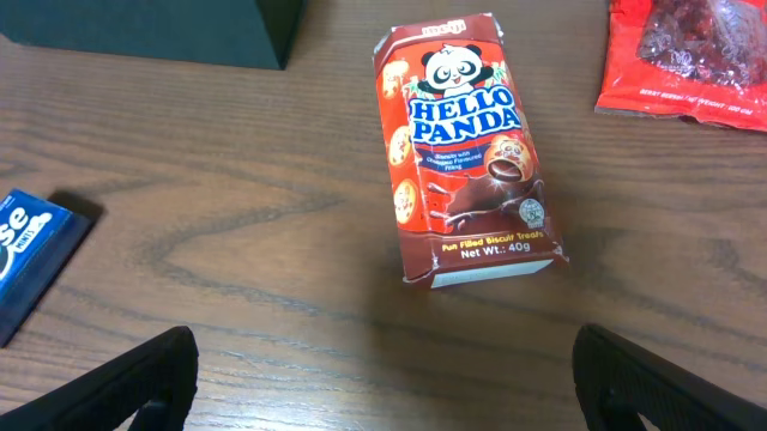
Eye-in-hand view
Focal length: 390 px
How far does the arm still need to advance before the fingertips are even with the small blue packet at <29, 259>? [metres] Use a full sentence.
Looking down the gripper's axis, the fingertips are behind the small blue packet at <29, 259> by 0.10 metres.
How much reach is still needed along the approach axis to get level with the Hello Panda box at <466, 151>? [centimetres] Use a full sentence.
Along the tool axis, the Hello Panda box at <466, 151> sits beyond the tool tip by 11 centimetres.
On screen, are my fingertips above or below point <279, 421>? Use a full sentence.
In the image, the fingertips are above point <279, 421>.
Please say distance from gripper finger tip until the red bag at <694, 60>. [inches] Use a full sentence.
Measured from the fingertips, the red bag at <694, 60> is 10 inches away.
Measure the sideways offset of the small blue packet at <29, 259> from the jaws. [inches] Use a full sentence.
Taken left-right from the claw, the small blue packet at <29, 259> is located 7 inches left.
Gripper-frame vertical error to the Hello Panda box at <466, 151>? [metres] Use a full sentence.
The TCP, moving up or down in the gripper's frame to center on the Hello Panda box at <466, 151>, needs to go 0.02 metres up.
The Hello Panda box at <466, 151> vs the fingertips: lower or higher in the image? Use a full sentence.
In the image, the Hello Panda box at <466, 151> appears higher than the fingertips.
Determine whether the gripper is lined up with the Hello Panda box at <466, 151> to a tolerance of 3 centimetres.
No.
